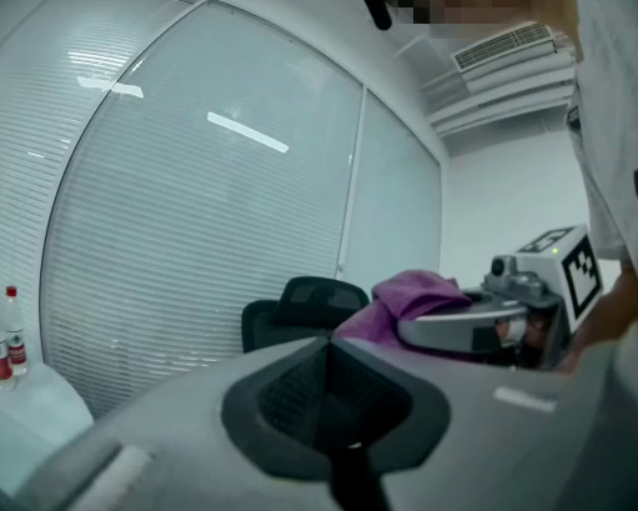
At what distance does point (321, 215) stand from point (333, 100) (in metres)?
0.686

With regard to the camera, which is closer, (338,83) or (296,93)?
(296,93)

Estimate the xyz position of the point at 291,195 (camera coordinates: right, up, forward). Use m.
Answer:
(-0.112, 0.246, 0.743)

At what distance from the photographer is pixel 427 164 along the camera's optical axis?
1424 mm

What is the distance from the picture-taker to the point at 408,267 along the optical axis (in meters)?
1.214

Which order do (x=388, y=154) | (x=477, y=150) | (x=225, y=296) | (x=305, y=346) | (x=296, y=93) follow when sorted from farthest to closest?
(x=477, y=150) → (x=388, y=154) → (x=296, y=93) → (x=225, y=296) → (x=305, y=346)

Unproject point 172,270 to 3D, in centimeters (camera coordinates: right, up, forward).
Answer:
(-47.3, -5.2, 52.0)

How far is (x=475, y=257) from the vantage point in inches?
51.23

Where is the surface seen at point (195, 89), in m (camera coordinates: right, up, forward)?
(-0.481, 0.644, 0.499)

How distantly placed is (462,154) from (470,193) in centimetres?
52.6

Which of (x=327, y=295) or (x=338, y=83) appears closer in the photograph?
(x=327, y=295)

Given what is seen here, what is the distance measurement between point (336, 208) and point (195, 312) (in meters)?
0.723

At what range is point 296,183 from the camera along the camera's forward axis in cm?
75.4

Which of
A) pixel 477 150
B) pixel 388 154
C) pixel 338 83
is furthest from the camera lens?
pixel 477 150

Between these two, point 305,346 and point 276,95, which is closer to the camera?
point 305,346

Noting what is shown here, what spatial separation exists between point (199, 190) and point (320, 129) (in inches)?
24.84

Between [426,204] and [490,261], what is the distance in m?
0.700

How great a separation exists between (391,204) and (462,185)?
111.3 centimetres

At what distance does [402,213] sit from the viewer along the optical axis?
1172 millimetres

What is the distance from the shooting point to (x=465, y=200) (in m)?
1.479

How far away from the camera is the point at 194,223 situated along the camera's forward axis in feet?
1.818

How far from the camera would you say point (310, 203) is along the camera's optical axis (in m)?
0.791

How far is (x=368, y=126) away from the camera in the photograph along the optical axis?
1.007 m
